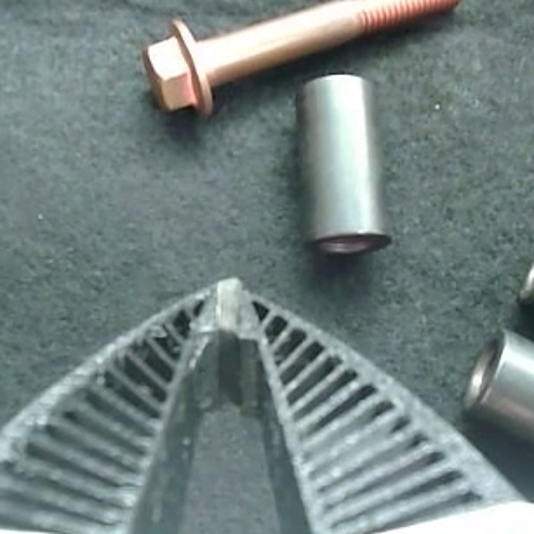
### The copper bolt — depth (millimetres)? Tell me briefly.
162 mm.

### What is the maximum extent of the dark sleeve (millimetres)? Tell me briefly.
My estimate is 36 mm.

### gripper aperture needed for the dark sleeve (millimetres)? Tell me briefly.
roughly 16 mm

### the depth at the dark sleeve (millimetres)? Tell me briefly.
It's 155 mm away.

### Estimate the true distance between the dark sleeve at (x=343, y=162) and the copper bolt at (x=300, y=37). Report lengths in millimetres. Tell me briefly.
Straight line: 28 mm.

